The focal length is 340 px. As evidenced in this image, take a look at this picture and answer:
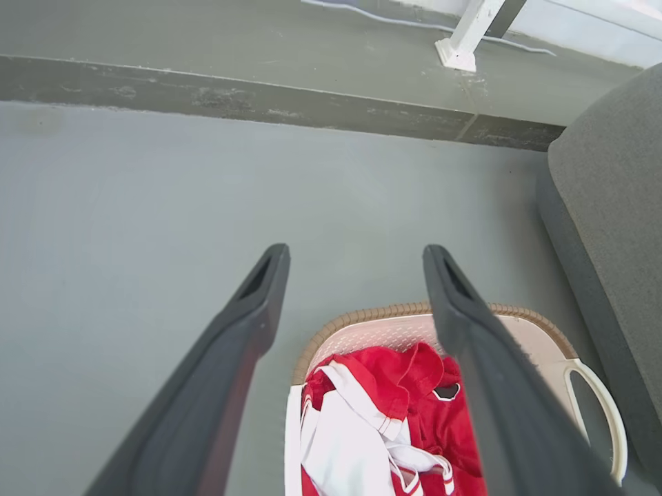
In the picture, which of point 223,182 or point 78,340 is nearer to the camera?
point 78,340

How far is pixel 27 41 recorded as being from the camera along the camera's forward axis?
0.414 meters

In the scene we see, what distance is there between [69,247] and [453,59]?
26.51 inches

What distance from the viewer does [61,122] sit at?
45.8 cm

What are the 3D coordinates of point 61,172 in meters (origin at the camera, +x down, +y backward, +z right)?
(-0.097, -0.429, -0.345)

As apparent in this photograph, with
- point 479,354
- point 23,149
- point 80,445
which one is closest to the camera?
point 479,354

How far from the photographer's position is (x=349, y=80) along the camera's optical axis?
52.5 cm

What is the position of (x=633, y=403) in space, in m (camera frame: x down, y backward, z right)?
(0.194, -0.394, 0.375)

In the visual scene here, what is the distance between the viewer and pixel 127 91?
1.516 ft

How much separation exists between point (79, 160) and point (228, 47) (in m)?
0.262

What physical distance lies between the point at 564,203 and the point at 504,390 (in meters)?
0.525

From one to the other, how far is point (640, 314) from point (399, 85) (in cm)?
46.4

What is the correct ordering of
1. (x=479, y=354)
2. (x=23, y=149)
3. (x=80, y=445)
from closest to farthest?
(x=479, y=354) < (x=80, y=445) < (x=23, y=149)

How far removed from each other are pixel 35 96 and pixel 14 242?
21.6 cm

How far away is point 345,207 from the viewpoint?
506 mm

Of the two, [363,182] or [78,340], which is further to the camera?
[363,182]

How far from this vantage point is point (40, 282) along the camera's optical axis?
14.64 inches

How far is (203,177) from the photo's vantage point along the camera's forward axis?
473mm

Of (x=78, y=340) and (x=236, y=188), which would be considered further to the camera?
(x=236, y=188)

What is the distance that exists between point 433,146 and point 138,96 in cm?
47.9

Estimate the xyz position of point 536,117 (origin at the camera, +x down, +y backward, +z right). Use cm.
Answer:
(-24.8, -60.8, 38.9)

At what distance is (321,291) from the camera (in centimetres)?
44.2

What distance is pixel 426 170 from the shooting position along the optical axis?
1.892 ft
